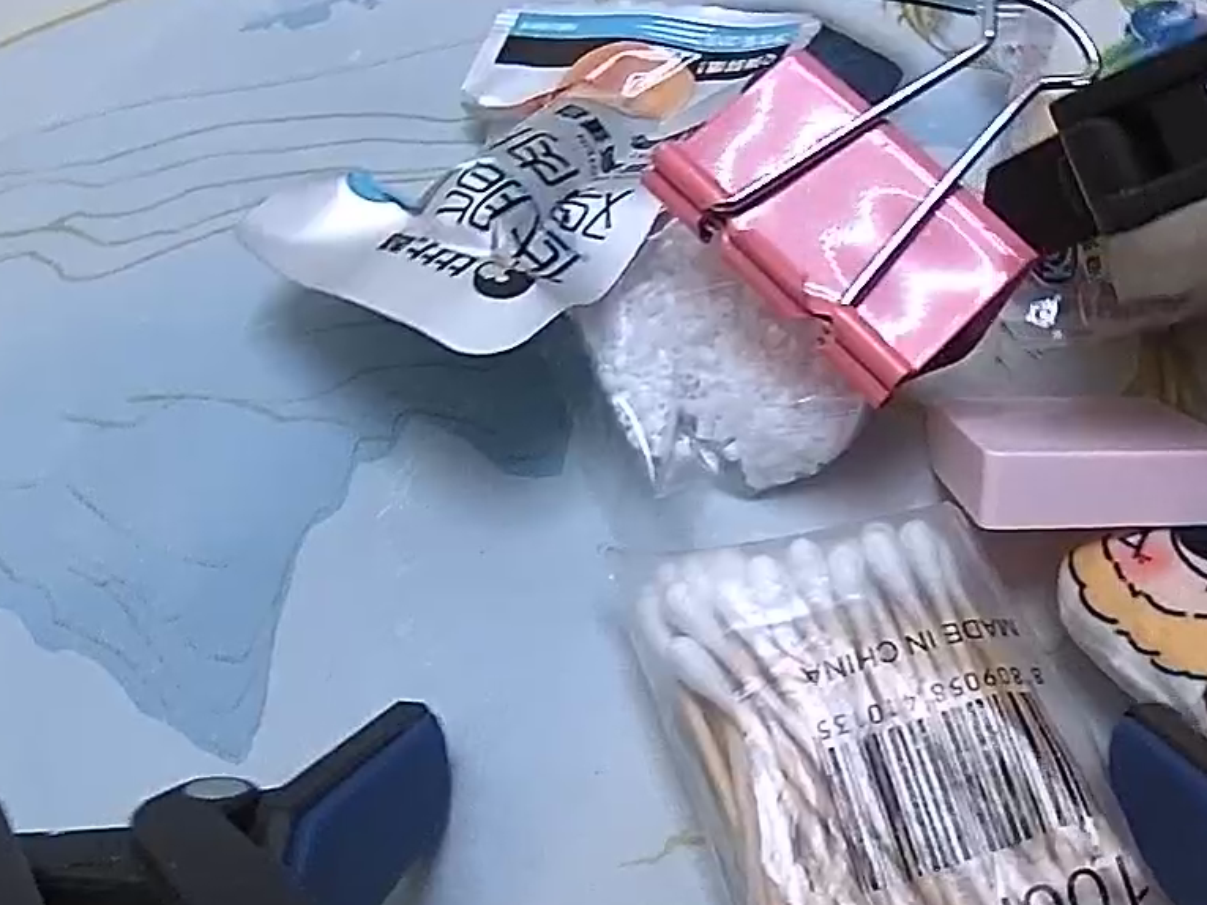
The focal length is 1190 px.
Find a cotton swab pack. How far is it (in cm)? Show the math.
Location: (887, 778)
Opposite edges: (713, 842), (1069, 740)
Apparent span = √((1069 − 713)² + (842 − 740)²) = 370 px
True span ≈ 4.7 cm
Distance from the camera = focal length × true span / apparent span = 1190 × 4.7 / 370 = 15.1 cm
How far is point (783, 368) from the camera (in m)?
0.183
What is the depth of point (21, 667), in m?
0.161
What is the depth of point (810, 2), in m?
0.279
